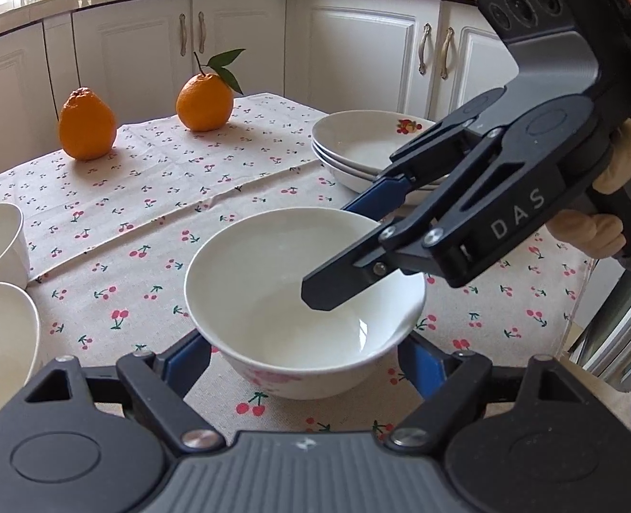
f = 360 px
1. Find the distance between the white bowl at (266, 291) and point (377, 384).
around 79 millimetres
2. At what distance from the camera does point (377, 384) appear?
around 184 millimetres
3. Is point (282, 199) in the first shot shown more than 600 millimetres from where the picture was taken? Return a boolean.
false
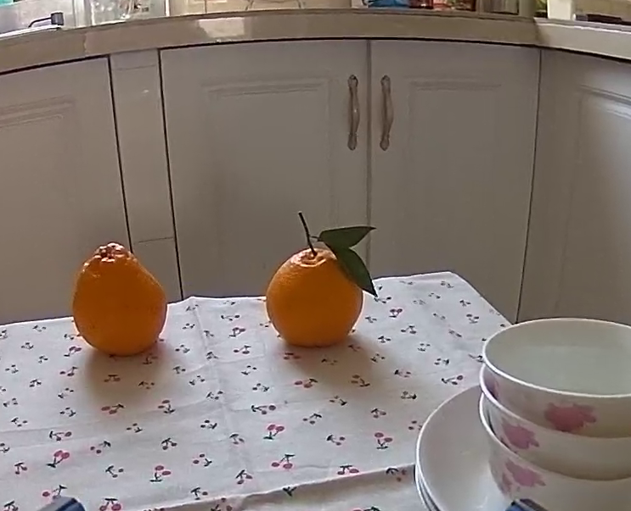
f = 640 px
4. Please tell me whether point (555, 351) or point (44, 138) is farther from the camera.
point (44, 138)
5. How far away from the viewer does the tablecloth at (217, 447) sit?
around 414 millimetres
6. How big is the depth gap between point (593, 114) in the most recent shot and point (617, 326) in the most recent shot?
around 762 millimetres
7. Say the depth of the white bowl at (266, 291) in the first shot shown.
around 188 millimetres
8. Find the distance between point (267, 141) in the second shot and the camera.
around 1179 millimetres
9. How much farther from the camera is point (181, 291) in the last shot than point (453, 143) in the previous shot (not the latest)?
1062 millimetres
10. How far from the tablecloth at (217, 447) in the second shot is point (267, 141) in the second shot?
around 839 millimetres
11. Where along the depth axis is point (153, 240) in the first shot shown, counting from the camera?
around 270 millimetres
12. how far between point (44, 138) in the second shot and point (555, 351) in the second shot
around 995 millimetres
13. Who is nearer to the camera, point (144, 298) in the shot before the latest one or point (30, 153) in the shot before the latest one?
point (144, 298) in the shot before the latest one
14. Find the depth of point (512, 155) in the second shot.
around 1305 millimetres
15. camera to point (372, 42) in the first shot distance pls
around 913 millimetres
